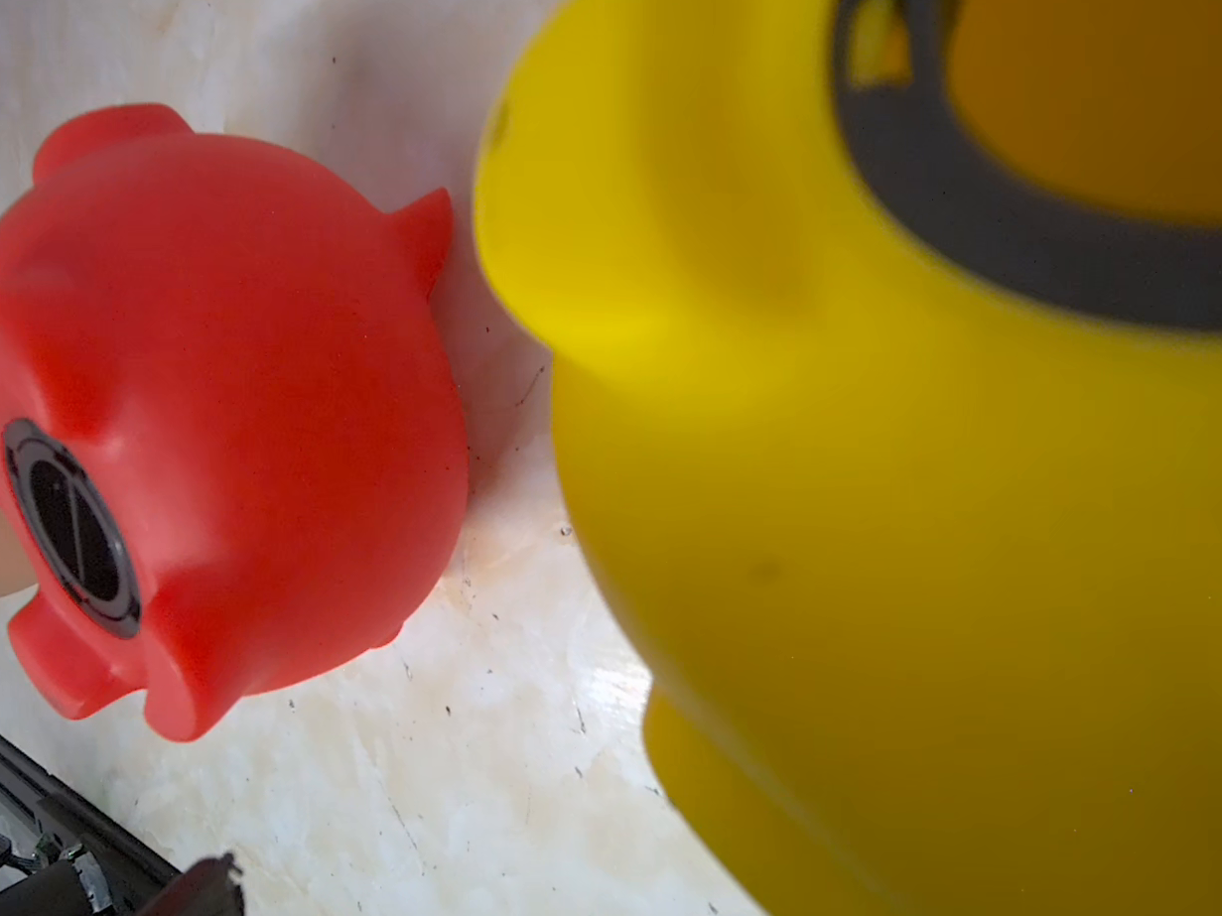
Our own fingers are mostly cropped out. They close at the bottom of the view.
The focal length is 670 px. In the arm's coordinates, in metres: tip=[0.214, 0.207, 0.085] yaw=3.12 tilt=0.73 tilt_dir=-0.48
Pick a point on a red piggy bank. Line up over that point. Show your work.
Red piggy bank: pixel (187, 392)
Where the gripper would land: (728, 704)
Error right in the picture ~ -0.057 m
Error up in the picture ~ 0.066 m
Picture right, in the arm's axes = (cos(yaw), sin(yaw)) = (cos(3.12), sin(3.12)) = (-1.000, 0.022)
Picture up, in the arm's axes = (-sin(yaw), cos(yaw)) = (-0.022, -1.000)
Move = error right * picture right + error up * picture up = -0.057 * (-1.000, 0.022) + 0.066 * (-0.022, -1.000) = (0.056, -0.067) m
Goal = tip + move = (0.214, 0.207) + (0.056, -0.067) = (0.270, 0.140) m
Distance to move = sqrt(0.056**2 + (-0.067)**2) = 0.087 m
Lined up before the move (within 0.02 m)? 0.087 >= 0.02, so no
